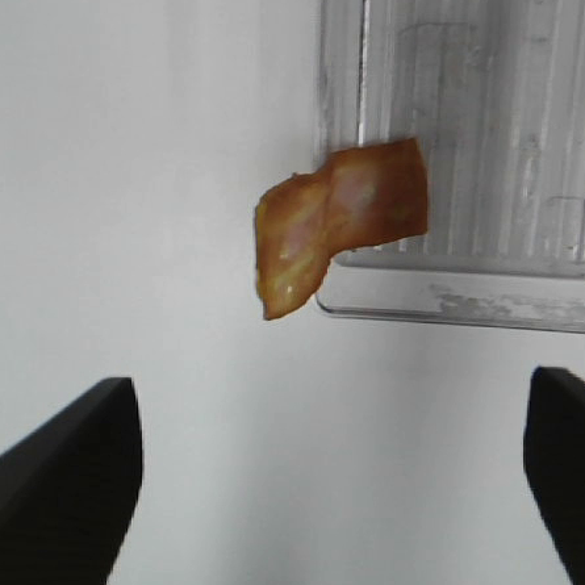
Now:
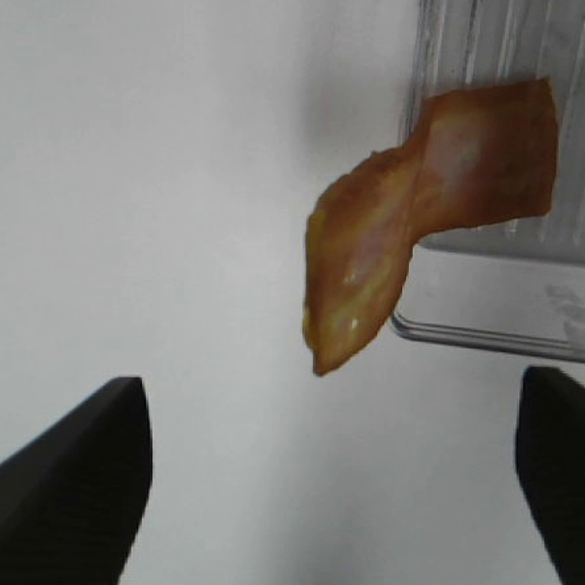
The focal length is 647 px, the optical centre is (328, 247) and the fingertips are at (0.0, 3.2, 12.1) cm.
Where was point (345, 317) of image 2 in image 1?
[283, 282]
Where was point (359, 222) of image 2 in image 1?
[288, 218]
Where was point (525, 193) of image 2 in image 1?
[409, 219]
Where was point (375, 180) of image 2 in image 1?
[296, 192]
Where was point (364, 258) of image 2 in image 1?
[293, 243]
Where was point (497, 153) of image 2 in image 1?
[386, 191]
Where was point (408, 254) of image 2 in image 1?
[325, 255]
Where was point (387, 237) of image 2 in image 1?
[307, 233]
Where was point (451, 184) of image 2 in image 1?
[356, 215]
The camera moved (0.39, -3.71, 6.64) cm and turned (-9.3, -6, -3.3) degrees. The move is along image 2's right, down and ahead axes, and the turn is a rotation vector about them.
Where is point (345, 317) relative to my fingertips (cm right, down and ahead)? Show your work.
Match in image 1: (283, 282)
Lens distortion: small
Without the rotation = (283, 282) rotated by (9.3, 6, 3.3) degrees = (352, 176)
Parallax in y = 176 − 317 = -141 px
Pixels from centre = 176 − 247 = -71 px
Depth = (focal length × move down − pixels from centre × move ahead) / parallax = (647 × (-3.71) − (-71) × 6.64) / (-141) = (-2400.37 − (-471.44)) / (-141) = -1928.93 / (-141) = 13.7 cm
Right of the camera = (x − centre x) × depth / focal length = (345 − 328) × 13.7 / 647 = 0.4 cm
Down from the camera = (y − centre y) × depth / focal length = (317 − 247) × 13.7 / 647 = 1.5 cm
From the fingertips = (right, down, depth) − fingertips = (0.4, 1.5, 13.7) − (0.0, 3.2, 12.1) = (0.4, -1.7, 1.6) cm
Would the fingertips close on that exact spot? no
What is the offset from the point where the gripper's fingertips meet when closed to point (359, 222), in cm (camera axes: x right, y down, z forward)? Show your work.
Match in image 1: (288, 218)
Lens distortion: small
Without the rotation = (288, 218) rotated by (9.3, 6, 3.3) degrees = (361, 111)
Parallax in y = 111 − 222 = -111 px
Pixels from centre = 111 − 247 = -136 px
Depth = (focal length × move down − pixels from centre × move ahead) / parallax = (647 × (-3.71) − (-136) × 6.64) / (-111) = (-2400.37 − (-903.04)) / (-111) = -1497.33 / (-111) = 13.5 cm
Right of the camera = (x − centre x) × depth / focal length = (359 − 328) × 13.5 / 647 = 0.6 cm
Down from the camera = (y − centre y) × depth / focal length = (222 − 247) × 13.5 / 647 = -0.5 cm
From the fingertips = (right, down, depth) − fingertips = (0.6, -0.5, 13.5) − (0.0, 3.2, 12.1) = (0.6, -3.7, 1.4) cm
Would the fingertips close on that exact spot? no
